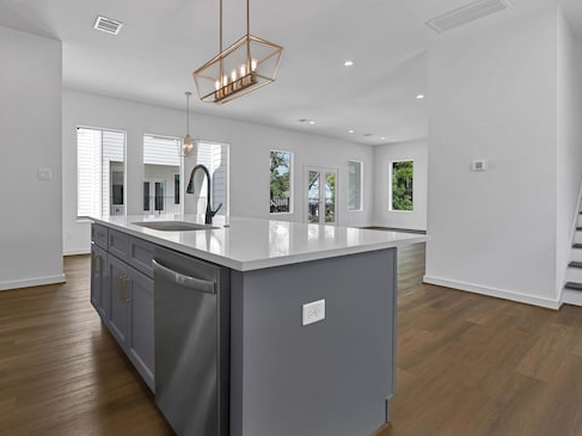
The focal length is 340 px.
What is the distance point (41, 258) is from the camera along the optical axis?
3660 mm

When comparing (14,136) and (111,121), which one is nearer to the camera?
(14,136)

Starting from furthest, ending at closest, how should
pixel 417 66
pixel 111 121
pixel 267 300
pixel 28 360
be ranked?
pixel 111 121 > pixel 417 66 > pixel 28 360 > pixel 267 300

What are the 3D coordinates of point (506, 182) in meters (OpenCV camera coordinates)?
(2.16, -0.37, 3.66)

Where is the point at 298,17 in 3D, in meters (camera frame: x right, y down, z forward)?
(0.06, -2.02, 3.37)

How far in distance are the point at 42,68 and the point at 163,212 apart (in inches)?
138

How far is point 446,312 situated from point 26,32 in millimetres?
5180

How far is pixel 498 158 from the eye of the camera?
145 inches

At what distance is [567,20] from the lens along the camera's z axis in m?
3.61

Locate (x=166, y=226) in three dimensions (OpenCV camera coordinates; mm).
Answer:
(-925, 61, 2435)

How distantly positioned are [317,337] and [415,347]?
1.49 meters

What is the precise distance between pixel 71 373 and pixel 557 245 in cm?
412

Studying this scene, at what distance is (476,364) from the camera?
2.28m

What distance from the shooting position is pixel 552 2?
327cm

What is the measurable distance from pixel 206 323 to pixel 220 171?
689 cm

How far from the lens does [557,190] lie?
11.2ft

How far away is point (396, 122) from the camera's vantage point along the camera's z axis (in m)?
8.25

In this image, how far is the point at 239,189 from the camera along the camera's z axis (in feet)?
25.9

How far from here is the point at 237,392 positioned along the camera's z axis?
1.12 meters

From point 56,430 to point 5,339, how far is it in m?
1.31

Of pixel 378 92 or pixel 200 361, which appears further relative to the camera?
pixel 378 92

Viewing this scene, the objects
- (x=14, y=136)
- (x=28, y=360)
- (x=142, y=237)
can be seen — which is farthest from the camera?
(x=14, y=136)

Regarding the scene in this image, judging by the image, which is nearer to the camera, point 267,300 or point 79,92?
point 267,300
